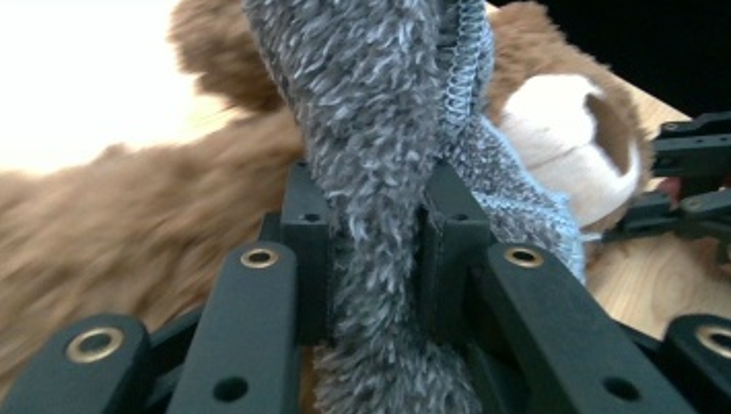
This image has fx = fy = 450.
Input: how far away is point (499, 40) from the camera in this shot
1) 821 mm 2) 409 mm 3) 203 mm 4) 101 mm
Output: 3) 203 mm
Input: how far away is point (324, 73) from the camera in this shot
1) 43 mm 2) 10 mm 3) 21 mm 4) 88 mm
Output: 4) 88 mm
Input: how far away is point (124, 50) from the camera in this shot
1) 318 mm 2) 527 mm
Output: 1) 318 mm
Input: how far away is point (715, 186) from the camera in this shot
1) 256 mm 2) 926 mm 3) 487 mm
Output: 1) 256 mm
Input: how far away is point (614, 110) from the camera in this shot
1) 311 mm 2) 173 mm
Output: 2) 173 mm
